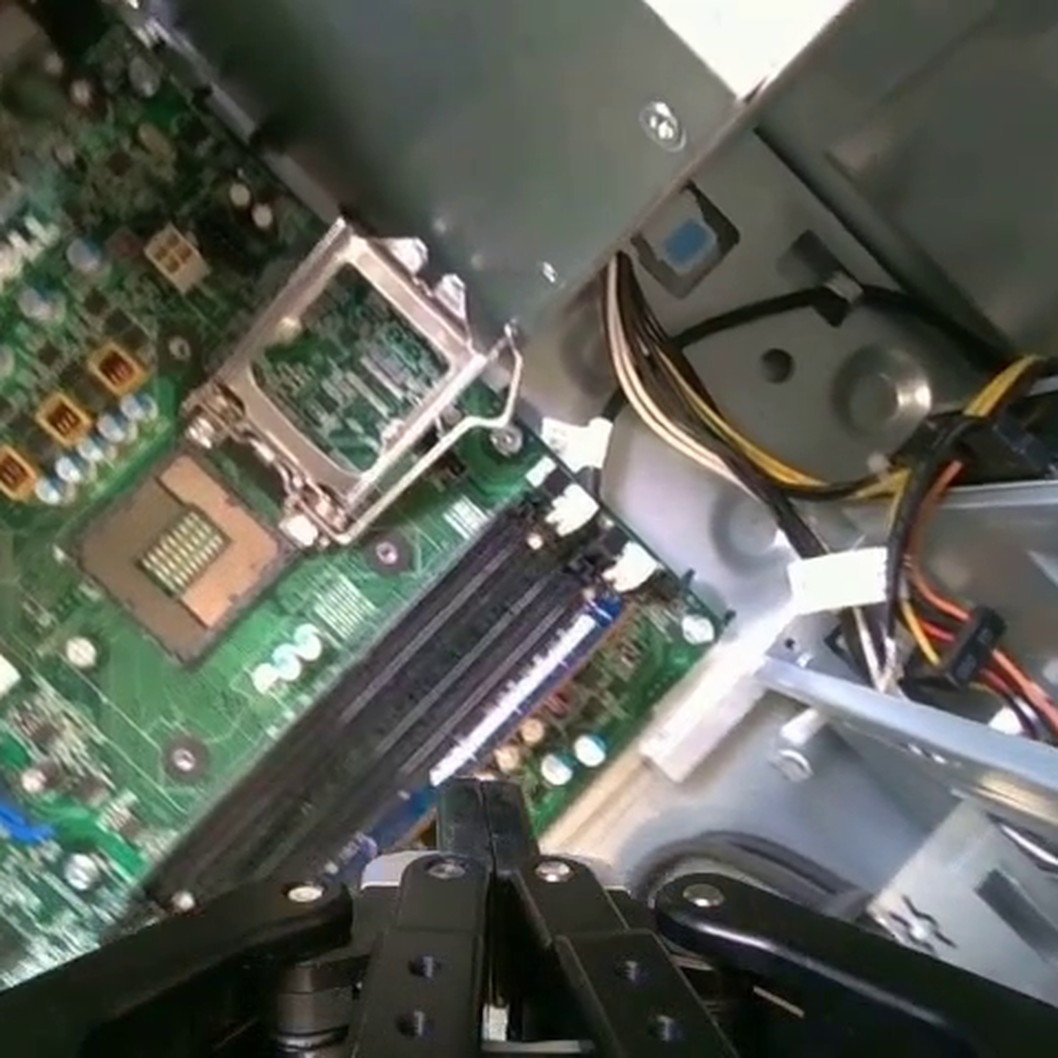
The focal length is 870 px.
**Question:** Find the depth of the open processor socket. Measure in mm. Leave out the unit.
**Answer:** 224

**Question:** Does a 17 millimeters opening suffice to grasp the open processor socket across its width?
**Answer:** nope

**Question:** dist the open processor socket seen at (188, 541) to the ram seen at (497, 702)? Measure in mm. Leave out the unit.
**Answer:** 89

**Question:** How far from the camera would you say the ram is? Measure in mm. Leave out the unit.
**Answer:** 223

